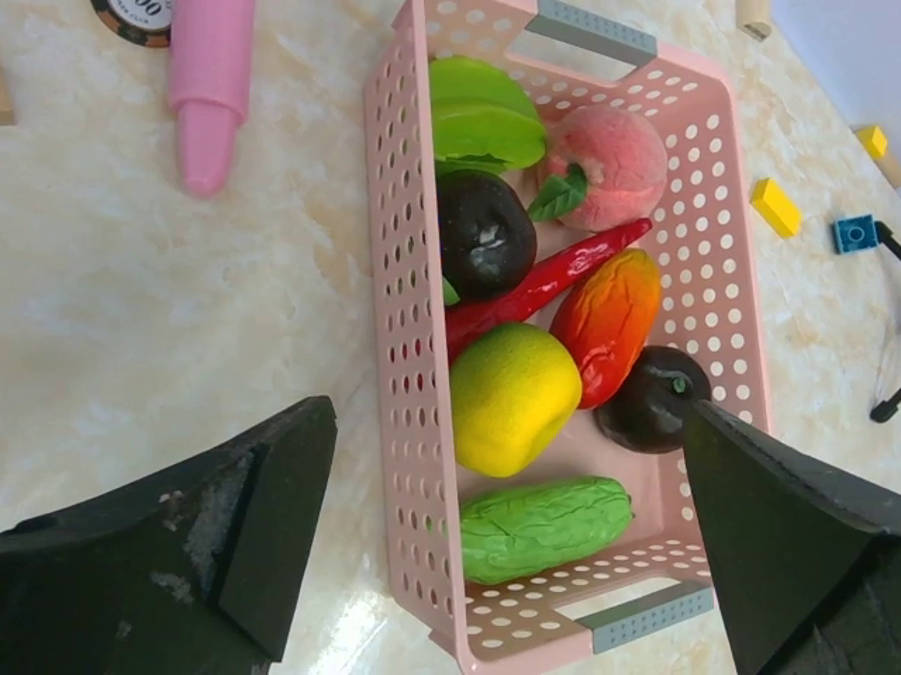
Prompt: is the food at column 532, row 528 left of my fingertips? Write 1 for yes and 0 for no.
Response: 0

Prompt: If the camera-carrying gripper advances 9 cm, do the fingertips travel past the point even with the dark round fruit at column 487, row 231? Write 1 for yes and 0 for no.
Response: 0

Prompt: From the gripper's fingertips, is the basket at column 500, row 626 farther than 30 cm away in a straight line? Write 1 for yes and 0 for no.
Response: 0

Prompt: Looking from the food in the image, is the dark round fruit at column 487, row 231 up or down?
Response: up

